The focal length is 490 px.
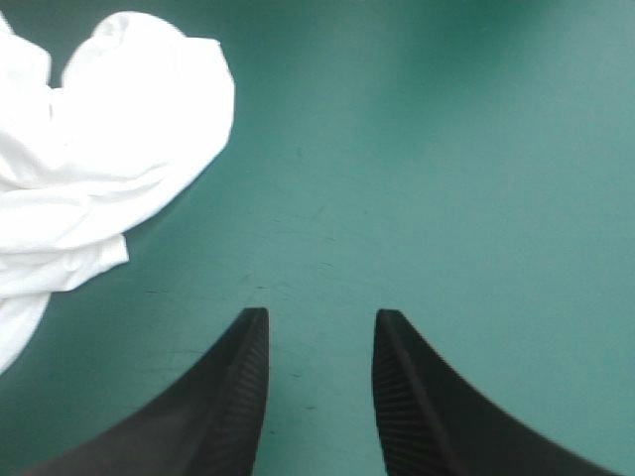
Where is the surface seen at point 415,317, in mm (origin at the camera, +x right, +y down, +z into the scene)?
(76, 79, 380)

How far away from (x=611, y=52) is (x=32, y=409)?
0.60 metres

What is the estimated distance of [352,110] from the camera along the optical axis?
43.7cm

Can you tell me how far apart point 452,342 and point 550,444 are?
0.33m

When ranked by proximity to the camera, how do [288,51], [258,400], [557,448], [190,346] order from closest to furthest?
[557,448] → [258,400] → [190,346] → [288,51]

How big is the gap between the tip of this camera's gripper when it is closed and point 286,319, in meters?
0.25

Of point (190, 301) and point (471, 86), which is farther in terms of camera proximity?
point (471, 86)

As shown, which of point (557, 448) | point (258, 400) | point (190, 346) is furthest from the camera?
point (190, 346)

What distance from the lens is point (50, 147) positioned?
37.3cm

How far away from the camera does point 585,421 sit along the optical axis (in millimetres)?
372

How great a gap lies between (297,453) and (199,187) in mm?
208

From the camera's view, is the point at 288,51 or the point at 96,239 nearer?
the point at 96,239

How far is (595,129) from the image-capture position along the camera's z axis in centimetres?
47.1

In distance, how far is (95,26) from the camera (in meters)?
0.42

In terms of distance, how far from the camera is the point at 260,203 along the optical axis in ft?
1.29

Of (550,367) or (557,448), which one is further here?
(550,367)

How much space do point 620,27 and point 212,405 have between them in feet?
1.99

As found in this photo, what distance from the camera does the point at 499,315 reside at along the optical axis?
0.39 metres

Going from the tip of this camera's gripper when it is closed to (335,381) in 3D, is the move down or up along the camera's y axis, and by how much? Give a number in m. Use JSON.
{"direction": "down", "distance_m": 0.088}

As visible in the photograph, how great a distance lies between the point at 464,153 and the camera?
0.44m

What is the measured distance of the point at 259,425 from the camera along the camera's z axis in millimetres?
111

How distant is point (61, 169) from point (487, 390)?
360 mm

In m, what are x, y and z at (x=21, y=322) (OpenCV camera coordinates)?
(-0.201, 0.073, 0.337)

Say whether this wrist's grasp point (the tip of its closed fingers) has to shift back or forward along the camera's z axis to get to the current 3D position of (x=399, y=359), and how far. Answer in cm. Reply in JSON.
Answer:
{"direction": "back", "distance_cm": 2.9}

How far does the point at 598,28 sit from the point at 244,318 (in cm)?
55.8

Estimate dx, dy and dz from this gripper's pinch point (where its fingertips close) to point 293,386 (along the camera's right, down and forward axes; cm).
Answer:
(-1.8, 9.0, 22.8)

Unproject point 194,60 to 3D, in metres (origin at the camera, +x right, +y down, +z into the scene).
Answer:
(-0.105, -0.133, 0.423)
